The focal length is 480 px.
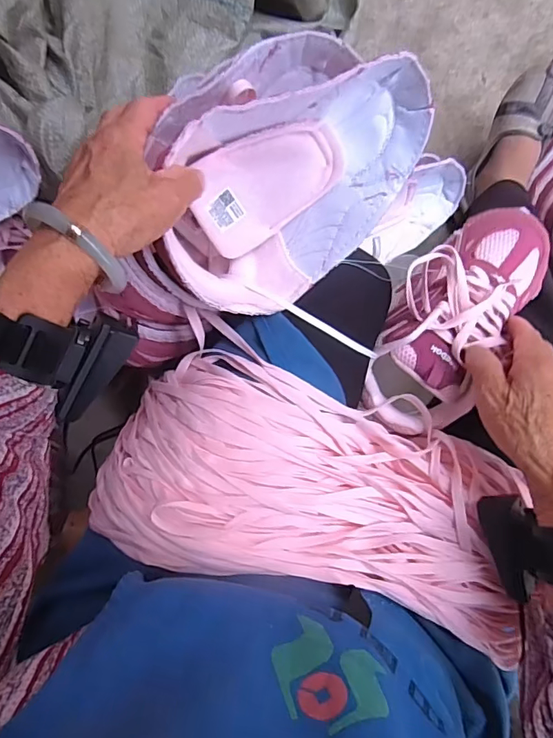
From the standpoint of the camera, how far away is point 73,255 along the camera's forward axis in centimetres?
25.7

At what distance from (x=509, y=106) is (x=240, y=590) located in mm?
706

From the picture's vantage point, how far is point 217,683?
0.230m

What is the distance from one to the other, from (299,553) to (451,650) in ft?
0.500

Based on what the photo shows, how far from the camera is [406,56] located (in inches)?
12.42

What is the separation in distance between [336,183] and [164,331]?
0.201 metres

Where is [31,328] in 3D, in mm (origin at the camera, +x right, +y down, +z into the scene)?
(-131, -22, 254)

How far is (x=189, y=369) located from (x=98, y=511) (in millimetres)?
136

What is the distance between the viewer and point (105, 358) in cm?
30.2

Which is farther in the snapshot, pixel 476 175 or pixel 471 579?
pixel 476 175

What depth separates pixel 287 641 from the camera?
10.75 inches

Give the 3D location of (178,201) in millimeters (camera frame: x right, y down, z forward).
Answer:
(-59, -101, 286)

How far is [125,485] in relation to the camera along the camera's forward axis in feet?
1.193

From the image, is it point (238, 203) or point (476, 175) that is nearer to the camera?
point (238, 203)

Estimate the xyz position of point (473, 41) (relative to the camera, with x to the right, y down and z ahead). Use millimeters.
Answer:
(323, -538, 781)

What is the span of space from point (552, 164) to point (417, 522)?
0.586 meters

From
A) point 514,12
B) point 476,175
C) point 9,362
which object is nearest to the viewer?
point 9,362

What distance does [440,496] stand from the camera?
380 millimetres

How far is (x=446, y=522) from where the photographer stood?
37.7 cm

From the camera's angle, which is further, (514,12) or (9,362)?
(514,12)

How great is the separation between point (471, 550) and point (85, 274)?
345 millimetres

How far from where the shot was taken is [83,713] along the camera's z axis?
182 millimetres

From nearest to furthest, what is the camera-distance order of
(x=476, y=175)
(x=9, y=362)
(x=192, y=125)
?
(x=9, y=362) < (x=192, y=125) < (x=476, y=175)
